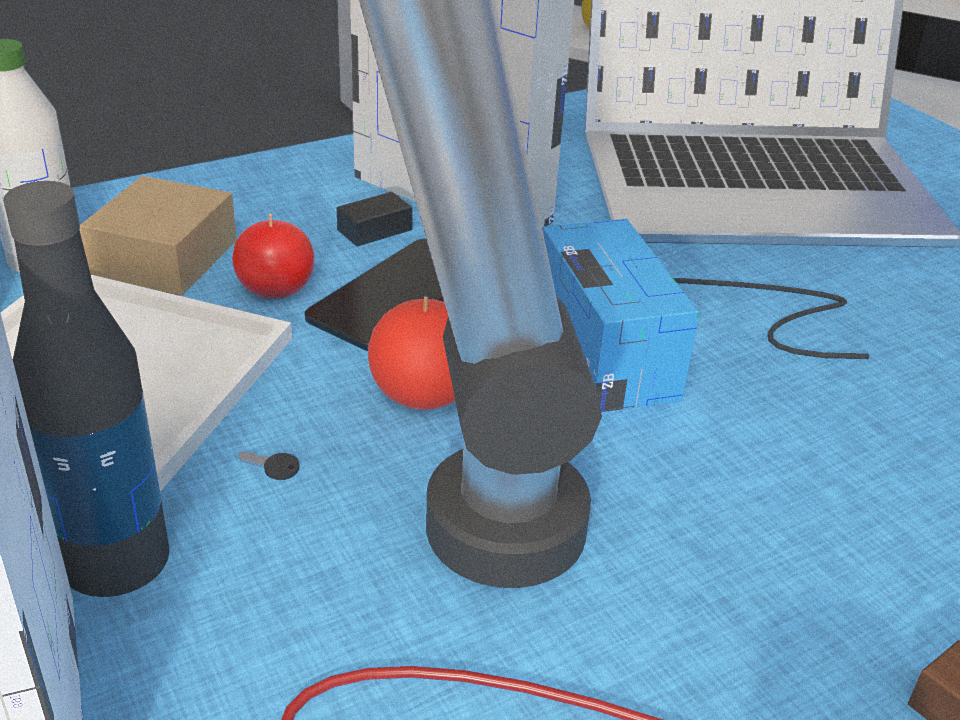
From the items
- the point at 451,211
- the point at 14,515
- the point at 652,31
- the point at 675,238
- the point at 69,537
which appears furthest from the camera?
the point at 652,31

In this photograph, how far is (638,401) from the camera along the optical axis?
0.762 meters

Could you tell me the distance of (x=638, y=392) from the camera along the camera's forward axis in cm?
75.7

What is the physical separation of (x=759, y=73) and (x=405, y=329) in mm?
573

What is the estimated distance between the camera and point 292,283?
83.3 cm

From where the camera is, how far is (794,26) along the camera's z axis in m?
1.091

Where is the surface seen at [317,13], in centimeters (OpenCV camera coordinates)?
(-47.7, -101.6, 323.4)

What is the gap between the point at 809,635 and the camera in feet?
1.993

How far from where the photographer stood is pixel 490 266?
51.7 cm

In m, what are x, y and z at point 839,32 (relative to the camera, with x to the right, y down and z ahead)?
(0.357, -0.325, 1.095)

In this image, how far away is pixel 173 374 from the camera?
768 mm

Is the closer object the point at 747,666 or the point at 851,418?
the point at 747,666

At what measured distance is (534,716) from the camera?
1.827 feet

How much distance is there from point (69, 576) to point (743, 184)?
690 millimetres

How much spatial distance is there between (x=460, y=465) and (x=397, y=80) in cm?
26.4

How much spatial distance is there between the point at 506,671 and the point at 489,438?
0.125 metres

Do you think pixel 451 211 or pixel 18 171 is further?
pixel 18 171
